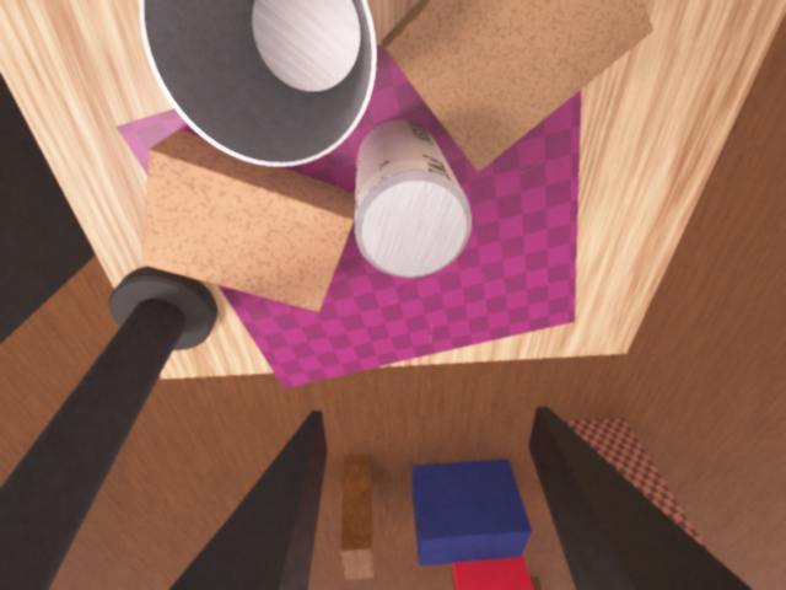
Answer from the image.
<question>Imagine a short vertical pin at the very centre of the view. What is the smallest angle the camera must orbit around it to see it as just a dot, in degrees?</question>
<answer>Approximately 36 degrees</answer>
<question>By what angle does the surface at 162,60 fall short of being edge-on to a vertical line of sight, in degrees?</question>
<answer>Approximately 1 degree</answer>
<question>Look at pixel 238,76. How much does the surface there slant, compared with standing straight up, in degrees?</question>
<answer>Approximately 3 degrees</answer>
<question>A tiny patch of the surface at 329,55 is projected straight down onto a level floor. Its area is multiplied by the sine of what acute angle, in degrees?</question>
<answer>Approximately 90 degrees</answer>
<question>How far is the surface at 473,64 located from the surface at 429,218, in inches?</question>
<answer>Approximately 4 inches</answer>
